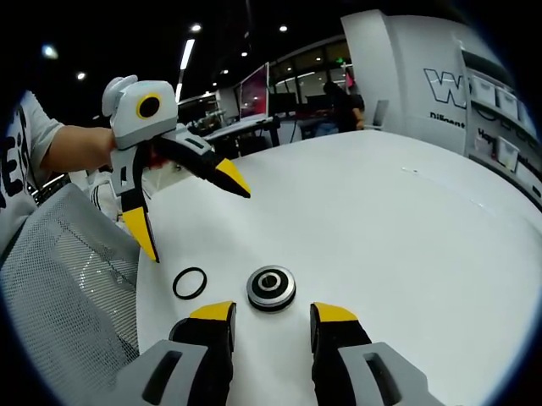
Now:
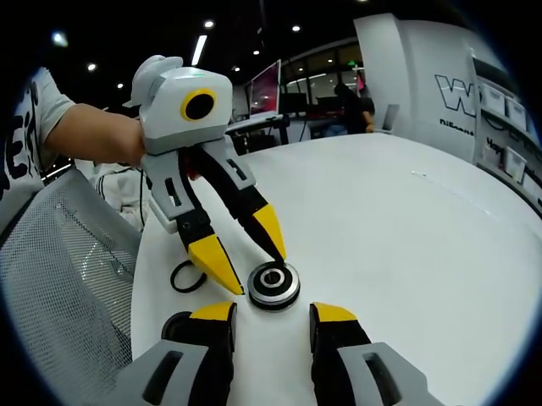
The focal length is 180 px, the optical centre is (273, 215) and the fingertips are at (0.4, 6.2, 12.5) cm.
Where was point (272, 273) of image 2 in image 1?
[269, 277]
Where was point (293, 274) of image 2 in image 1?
[289, 277]
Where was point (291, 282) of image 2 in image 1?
[287, 284]
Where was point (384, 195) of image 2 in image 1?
[375, 194]
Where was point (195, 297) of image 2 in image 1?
[197, 303]
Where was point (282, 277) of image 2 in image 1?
[278, 281]
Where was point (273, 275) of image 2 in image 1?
[270, 279]
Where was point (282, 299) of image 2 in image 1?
[279, 301]
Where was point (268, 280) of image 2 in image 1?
[265, 284]
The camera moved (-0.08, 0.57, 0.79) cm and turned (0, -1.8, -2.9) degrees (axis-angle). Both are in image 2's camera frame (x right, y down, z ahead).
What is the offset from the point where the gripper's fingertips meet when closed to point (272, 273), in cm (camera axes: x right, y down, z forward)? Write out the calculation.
Match in image 1: (269, 277)
Lens distortion: small
Corrected for the turn = (269, 277) rotated by (0, 1.8, 2.9) degrees = (272, 277)
Disparity in y = 277 - 273 = 4 px, too small to triangulate
Estimated depth ≈ 14.1 cm
Right of the camera ≈ -0.1 cm
Down from the camera ≈ 4.8 cm
From the fingertips = (right, down, depth) - fingertips = (-0.1, 4.8, 14.1) - (0.4, 6.2, 12.5) = (-0.5, -1.4, 1.6) cm
Between the fingers? no
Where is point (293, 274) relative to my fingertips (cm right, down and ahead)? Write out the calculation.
Match in image 1: (289, 277)
Lens distortion: small
Corrected for the turn = (289, 277) rotated by (0, 1.8, 2.9) degrees = (292, 278)
Disparity in y = 278 - 274 = 4 px, too small to triangulate
Estimated depth ≈ 13.9 cm
Right of the camera ≈ 1.6 cm
Down from the camera ≈ 4.8 cm
From the fingertips = (right, down, depth) - fingertips = (1.6, 4.8, 13.9) - (0.4, 6.2, 12.5) = (1.2, -1.4, 1.4) cm
Between the fingers? maybe
